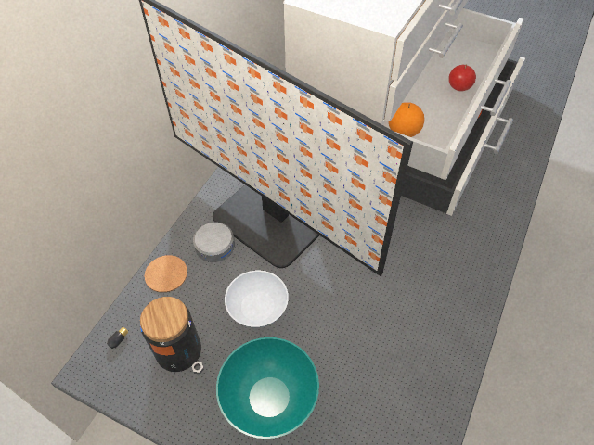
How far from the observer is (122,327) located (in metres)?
1.05

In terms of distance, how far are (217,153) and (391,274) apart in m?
0.45

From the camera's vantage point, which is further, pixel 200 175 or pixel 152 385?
pixel 200 175

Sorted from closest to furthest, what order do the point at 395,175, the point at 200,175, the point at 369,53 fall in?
the point at 395,175 < the point at 369,53 < the point at 200,175

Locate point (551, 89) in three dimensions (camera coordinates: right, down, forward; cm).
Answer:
(68.1, -35.6, 147.3)

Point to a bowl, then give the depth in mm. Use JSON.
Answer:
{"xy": [256, 298], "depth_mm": 1103}

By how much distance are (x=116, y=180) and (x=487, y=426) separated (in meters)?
1.42

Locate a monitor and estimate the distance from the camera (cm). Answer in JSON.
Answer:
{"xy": [278, 146], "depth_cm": 99.2}

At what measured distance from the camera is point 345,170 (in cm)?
89.9

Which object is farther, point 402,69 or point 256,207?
point 256,207

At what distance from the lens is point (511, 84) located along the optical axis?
133.5 centimetres

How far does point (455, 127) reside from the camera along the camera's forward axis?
122.9 cm

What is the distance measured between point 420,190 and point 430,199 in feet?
0.10

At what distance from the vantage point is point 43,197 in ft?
4.12

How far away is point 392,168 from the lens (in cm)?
81.7

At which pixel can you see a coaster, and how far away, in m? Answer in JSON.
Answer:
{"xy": [165, 273], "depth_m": 1.139}

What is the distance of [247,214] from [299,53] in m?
0.37

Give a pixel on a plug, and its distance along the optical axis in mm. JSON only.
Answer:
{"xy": [117, 337], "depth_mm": 1038}

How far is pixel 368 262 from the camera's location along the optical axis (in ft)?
3.43

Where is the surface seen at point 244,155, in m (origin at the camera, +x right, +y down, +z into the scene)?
(-0.105, -0.134, 1.099)

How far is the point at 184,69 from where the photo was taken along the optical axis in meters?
1.04
